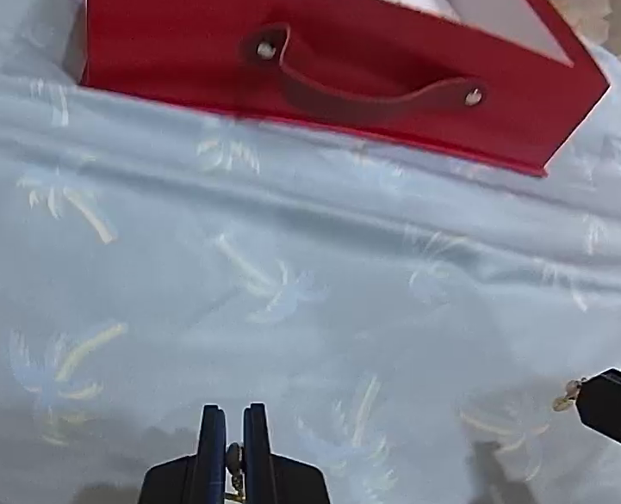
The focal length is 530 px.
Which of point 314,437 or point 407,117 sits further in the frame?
point 407,117

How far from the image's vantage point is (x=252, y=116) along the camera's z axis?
29.3 centimetres

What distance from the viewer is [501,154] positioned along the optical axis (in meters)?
0.355

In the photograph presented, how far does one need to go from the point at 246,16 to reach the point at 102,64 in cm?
8.2

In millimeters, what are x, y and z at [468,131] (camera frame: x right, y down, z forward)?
(104, -79, 331)

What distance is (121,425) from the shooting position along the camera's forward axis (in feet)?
0.523

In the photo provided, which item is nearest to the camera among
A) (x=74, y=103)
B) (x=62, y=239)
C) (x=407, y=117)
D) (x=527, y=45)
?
(x=62, y=239)

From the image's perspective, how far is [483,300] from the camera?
0.256 m

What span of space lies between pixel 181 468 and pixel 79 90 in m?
0.237

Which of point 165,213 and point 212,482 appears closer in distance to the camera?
point 212,482

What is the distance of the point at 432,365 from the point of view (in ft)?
0.720

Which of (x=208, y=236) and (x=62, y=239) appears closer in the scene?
(x=62, y=239)

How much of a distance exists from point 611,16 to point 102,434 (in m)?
0.745

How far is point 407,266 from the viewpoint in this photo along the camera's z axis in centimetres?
25.3

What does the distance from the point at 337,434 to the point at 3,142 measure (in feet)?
0.666

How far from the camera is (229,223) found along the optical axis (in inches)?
9.24

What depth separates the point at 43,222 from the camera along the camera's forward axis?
20.3 centimetres

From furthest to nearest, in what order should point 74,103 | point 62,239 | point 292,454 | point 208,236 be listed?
point 74,103 > point 208,236 > point 62,239 > point 292,454

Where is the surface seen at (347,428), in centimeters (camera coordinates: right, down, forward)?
(1.5, 6.4, 18.7)

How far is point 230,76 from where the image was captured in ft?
0.910

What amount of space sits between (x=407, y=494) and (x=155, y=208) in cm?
15.8

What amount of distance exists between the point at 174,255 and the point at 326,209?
7.7 cm

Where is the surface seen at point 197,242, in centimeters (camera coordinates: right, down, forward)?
(-4.8, -0.4, 22.2)
